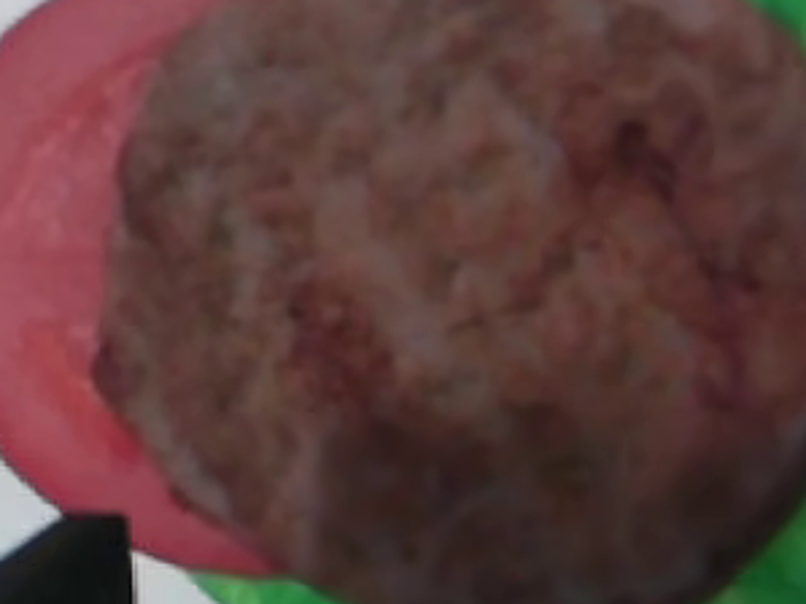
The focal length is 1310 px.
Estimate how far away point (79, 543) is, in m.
0.109
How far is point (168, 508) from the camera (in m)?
0.172
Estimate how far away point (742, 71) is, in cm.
14.3
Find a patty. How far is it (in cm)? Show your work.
Pixel: (502, 246)
Opposite edges: (175, 43), (803, 485)
Size in the image = √((803 − 175)² + (485 − 43)²) = 768 px
True size ≈ 8.9 cm
Distance from the camera = focal length × true size / size in the image = 1310 × 8.9 / 768 = 15.2 cm
